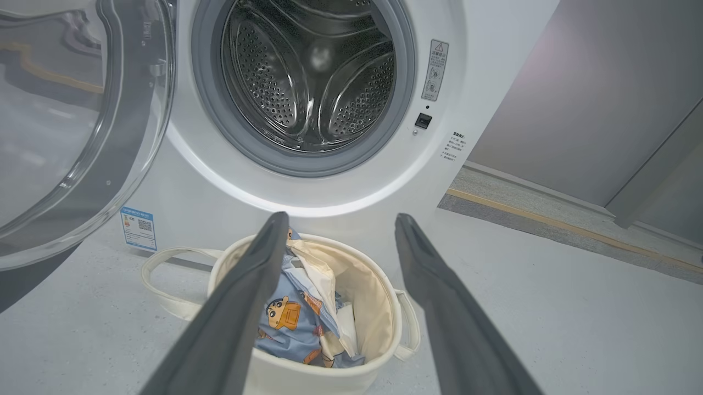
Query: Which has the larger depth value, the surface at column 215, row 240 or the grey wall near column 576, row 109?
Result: the grey wall near column 576, row 109
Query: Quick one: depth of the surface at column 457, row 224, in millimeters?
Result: That's 1134 mm.
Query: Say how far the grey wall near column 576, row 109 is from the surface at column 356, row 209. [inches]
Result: I'd say 54.6 in.
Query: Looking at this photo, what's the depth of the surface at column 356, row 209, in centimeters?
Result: The camera is 51.6 cm from the surface at column 356, row 209.
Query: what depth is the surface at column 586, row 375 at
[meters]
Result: Roughly 0.684 m from the viewpoint.
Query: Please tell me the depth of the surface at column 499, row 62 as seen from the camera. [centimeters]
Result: Looks like 37.0 cm.
